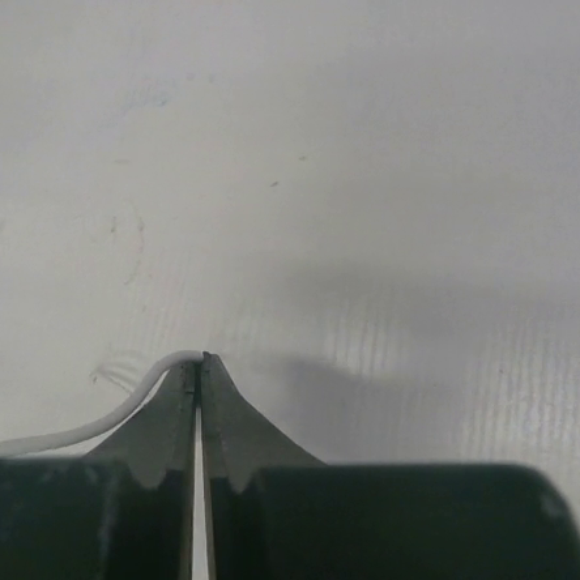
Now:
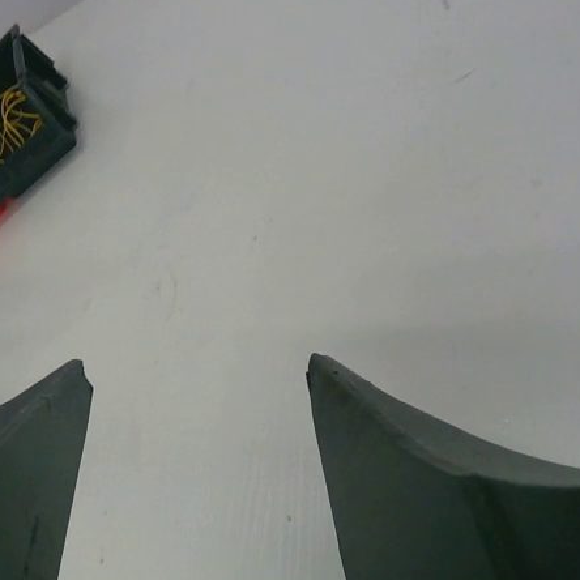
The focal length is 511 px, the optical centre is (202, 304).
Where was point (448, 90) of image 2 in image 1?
out of view
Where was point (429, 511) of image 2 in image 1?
on the gripper
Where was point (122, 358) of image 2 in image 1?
[61, 330]
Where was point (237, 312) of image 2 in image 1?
[244, 306]
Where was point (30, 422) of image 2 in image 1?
on the gripper
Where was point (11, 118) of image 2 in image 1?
out of view
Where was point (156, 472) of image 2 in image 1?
hidden
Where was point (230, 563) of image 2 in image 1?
out of view
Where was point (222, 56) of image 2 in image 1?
out of view
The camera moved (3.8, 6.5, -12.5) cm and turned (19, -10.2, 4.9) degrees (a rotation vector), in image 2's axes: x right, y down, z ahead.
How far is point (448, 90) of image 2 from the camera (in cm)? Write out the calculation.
Same point in image 1: out of view, so can't triangulate
Depth ~ 30.4 cm
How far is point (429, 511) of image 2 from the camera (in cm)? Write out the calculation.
Same point in image 1: it moves with the camera, so can't triangulate
Depth ~ 7.0 cm
